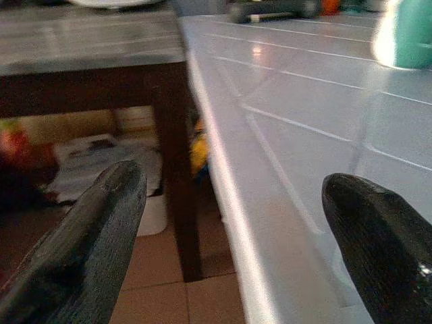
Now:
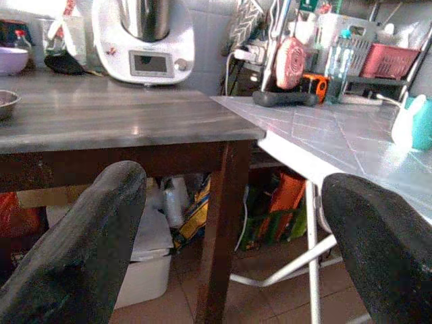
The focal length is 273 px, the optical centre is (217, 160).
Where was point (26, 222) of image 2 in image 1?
[43, 156]
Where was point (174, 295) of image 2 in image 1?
[175, 233]
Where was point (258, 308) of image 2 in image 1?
hidden
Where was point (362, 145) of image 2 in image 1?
[315, 65]
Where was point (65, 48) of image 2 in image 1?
out of view
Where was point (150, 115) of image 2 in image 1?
[64, 39]
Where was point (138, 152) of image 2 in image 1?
[22, 83]
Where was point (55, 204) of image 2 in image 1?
[60, 141]
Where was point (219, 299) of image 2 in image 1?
[192, 244]
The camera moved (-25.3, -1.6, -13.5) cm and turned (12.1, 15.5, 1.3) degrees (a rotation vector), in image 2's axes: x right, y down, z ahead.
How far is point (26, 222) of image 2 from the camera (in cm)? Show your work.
In image 1: (43, 156)
Lens distortion: small
Corrected for the turn = (43, 156) rotated by (-12.1, -15.5, -1.3) degrees = (-93, 228)
Disparity in x = -93 - 26 = -119 px
Pixels from centre = -93 - 217 = -310 px
Depth = (focal length × move right - pixels from centre × move ahead) / disparity = (273 × (-25.3) - (-310) × (-13.5)) / (-119) = (-6906.9 - 4185) / (-119) = -11091.9 / (-119) = 93.2 cm
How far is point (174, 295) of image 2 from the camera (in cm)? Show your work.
In image 1: (175, 233)
Lens distortion: small
Corrected for the turn = (175, 233) rotated by (-12.1, -15.5, -1.3) degrees = (89, 312)
Disparity in x = 89 - 174 = -85 px
Pixels from centre = 89 - 217 = -128 px
Depth = (focal length × move right - pixels from centre × move ahead) / disparity = (273 × (-25.3) - (-128) × (-13.5)) / (-85) = (-6906.9 - 1728) / (-85) = -8634.9 / (-85) = 101.6 cm
